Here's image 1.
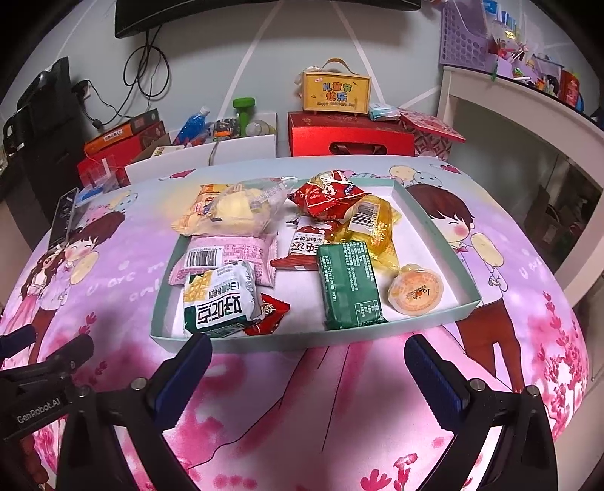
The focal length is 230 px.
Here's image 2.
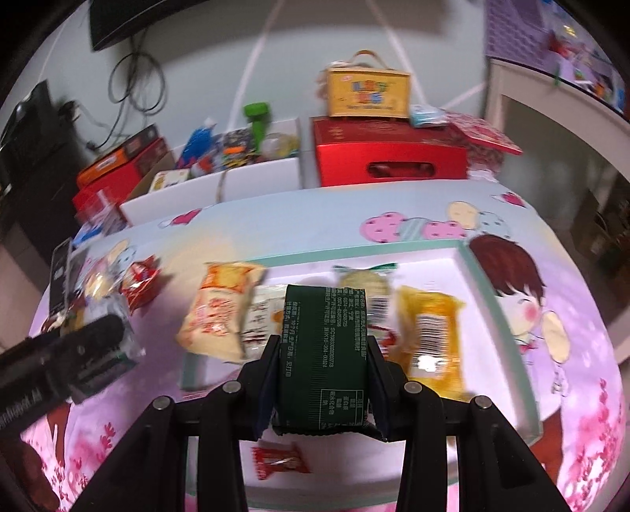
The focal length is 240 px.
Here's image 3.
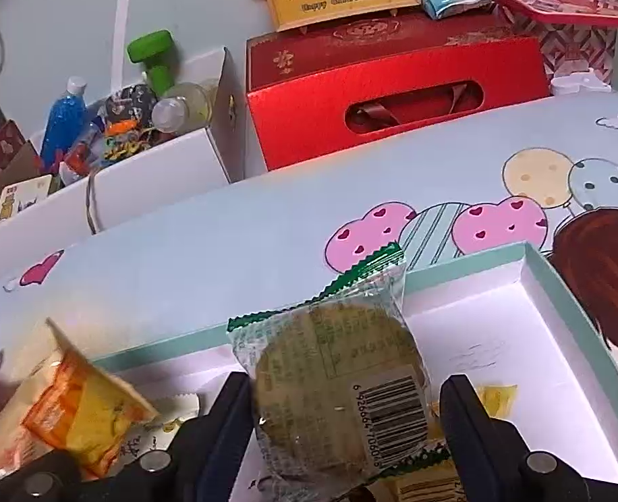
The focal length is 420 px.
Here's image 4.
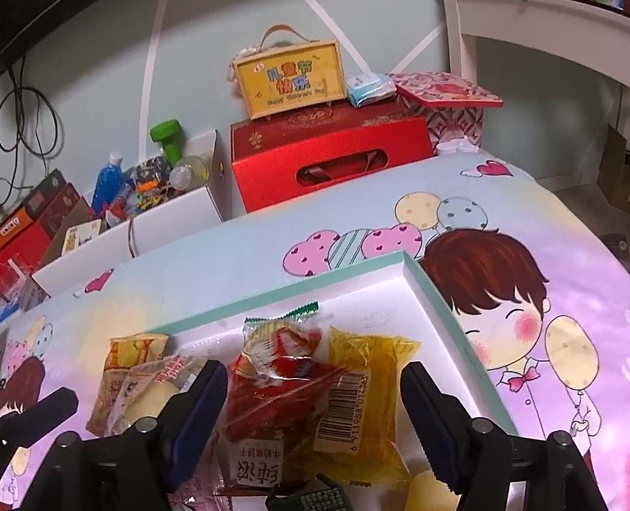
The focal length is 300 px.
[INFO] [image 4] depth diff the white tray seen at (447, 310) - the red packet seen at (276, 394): 5.1 centimetres
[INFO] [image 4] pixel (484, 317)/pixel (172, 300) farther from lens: pixel (172, 300)
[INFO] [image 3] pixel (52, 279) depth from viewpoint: 33.8 centimetres
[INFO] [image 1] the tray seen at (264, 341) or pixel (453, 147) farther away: pixel (453, 147)
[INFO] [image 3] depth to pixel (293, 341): 11.9 centimetres
